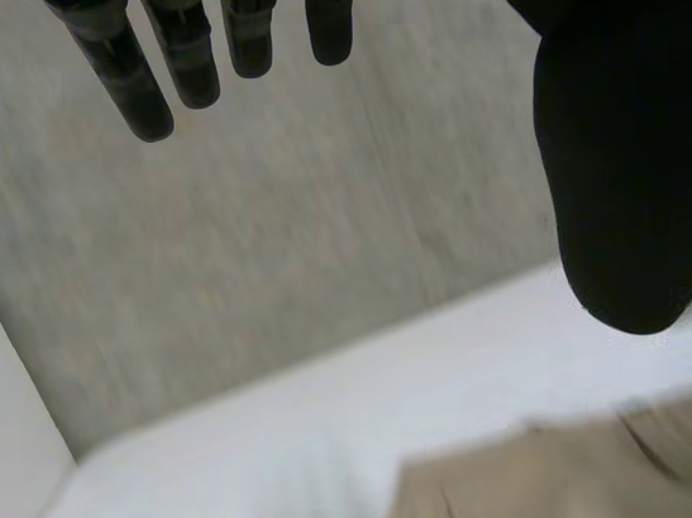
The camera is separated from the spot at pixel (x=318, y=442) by 0.54 meters.
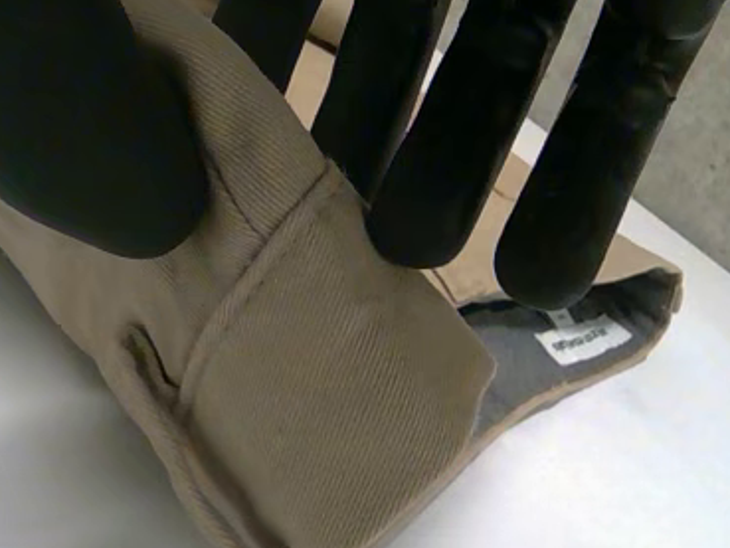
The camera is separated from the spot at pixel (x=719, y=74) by 0.62 meters.
